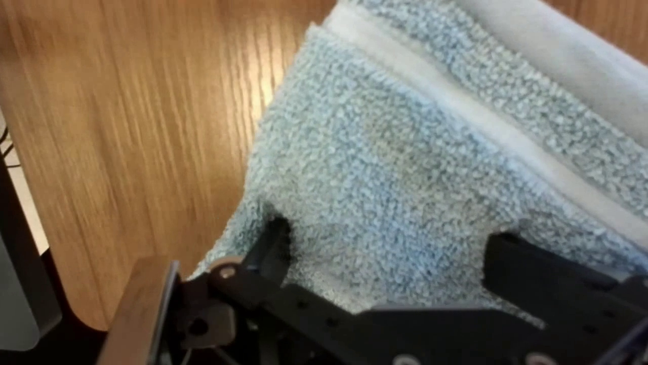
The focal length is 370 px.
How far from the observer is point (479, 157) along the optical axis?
0.120m

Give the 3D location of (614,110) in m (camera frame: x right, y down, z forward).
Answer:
(0.087, -0.022, 0.113)

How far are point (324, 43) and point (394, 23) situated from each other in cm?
2.4

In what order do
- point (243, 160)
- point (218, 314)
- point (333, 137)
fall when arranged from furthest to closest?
point (243, 160)
point (333, 137)
point (218, 314)

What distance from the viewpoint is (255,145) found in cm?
13.9

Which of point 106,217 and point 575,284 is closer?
point 575,284

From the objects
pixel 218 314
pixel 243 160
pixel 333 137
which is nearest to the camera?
pixel 218 314

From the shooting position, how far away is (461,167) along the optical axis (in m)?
0.122

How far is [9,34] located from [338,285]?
16.3 cm

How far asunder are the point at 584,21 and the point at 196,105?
0.444ft

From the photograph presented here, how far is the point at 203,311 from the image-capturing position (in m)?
0.095

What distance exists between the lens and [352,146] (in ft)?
0.424

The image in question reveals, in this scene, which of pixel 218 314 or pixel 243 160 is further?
pixel 243 160

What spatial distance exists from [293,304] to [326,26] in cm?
9.0

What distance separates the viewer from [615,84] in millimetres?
110

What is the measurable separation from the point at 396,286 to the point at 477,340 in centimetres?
6.0

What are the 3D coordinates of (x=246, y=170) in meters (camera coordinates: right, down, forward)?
(-0.032, -0.006, 0.152)

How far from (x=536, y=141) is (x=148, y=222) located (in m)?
0.159

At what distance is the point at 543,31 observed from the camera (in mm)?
111

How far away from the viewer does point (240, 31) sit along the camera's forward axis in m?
0.132

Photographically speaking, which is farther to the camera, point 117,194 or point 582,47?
point 117,194

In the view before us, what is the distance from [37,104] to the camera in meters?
0.155

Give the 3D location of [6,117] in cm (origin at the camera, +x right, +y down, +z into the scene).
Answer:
(-13.7, -2.9, 16.0)
